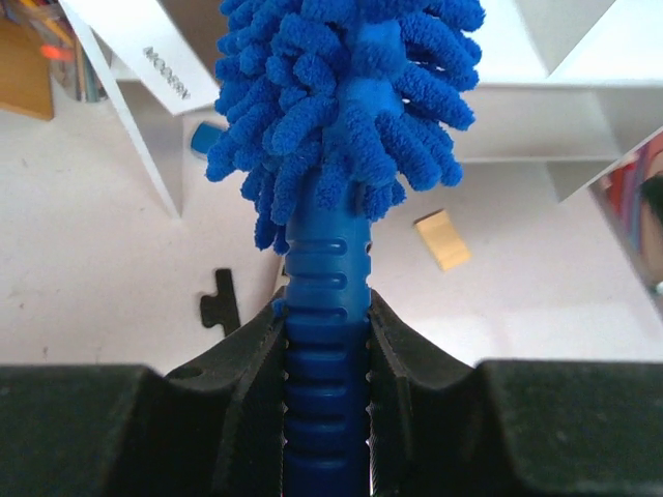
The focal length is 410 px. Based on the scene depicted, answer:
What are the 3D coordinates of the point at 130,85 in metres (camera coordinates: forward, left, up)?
(0.345, 0.172, 0.139)

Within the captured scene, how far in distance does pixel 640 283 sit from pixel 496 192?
0.242m

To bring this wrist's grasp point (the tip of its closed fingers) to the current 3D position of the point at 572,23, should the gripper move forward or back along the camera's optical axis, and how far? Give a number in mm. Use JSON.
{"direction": "forward", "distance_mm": 183}

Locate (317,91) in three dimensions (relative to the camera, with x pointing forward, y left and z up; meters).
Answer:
(0.103, 0.004, 0.040)

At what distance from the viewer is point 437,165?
10.0cm

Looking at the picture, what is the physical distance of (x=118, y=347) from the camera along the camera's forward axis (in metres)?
0.460

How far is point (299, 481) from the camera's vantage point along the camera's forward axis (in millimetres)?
102

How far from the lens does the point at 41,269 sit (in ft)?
1.579

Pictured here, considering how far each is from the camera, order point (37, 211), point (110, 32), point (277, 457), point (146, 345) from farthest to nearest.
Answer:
point (37, 211) → point (146, 345) → point (110, 32) → point (277, 457)

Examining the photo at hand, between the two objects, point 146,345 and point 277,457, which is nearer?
point 277,457

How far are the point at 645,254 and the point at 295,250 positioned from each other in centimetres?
74.1

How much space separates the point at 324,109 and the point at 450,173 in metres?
0.037

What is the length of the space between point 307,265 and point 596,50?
420 mm

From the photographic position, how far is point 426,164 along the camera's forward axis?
0.098 m

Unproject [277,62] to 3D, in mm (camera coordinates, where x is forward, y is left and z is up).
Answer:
(104, 14, 48)

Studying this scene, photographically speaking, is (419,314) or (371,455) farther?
(419,314)

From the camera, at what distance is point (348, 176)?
0.103 m

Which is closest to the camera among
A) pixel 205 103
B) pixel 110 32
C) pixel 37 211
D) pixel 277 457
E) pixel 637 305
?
pixel 277 457

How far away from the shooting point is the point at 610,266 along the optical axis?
1.925 ft

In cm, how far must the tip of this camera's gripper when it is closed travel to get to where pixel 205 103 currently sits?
20.0

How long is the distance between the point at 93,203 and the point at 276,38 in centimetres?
50.9

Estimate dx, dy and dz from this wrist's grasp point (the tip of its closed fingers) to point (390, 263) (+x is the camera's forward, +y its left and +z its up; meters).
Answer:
(0.394, -0.079, -0.003)

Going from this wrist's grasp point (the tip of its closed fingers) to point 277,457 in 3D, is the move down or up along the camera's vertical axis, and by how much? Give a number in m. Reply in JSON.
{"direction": "down", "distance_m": 0.032}

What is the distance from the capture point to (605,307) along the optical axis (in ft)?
1.839

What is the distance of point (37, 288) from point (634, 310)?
2.546 ft

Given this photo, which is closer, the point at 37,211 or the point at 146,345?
the point at 146,345

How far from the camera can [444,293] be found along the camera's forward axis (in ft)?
1.760
